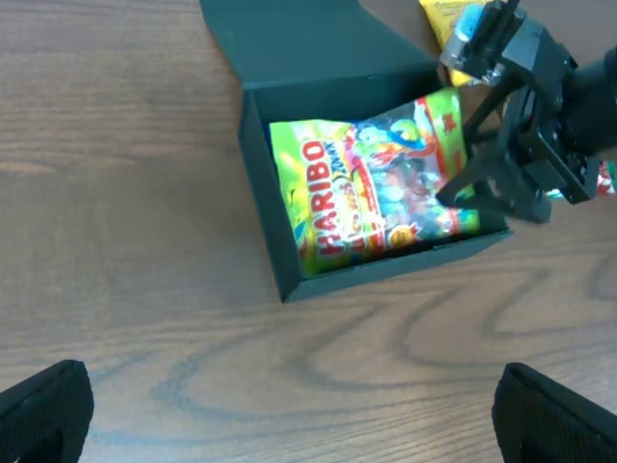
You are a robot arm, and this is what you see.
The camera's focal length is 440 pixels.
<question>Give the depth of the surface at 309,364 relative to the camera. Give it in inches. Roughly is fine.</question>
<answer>15</answer>
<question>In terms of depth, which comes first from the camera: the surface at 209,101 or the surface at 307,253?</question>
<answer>surface at 307,253</answer>
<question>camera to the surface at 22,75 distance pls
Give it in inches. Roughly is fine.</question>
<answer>17</answer>
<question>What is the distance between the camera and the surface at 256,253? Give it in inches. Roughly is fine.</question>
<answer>16</answer>
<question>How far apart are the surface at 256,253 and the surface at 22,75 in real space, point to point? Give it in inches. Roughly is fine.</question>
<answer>12</answer>
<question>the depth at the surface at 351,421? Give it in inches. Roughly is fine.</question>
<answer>15</answer>
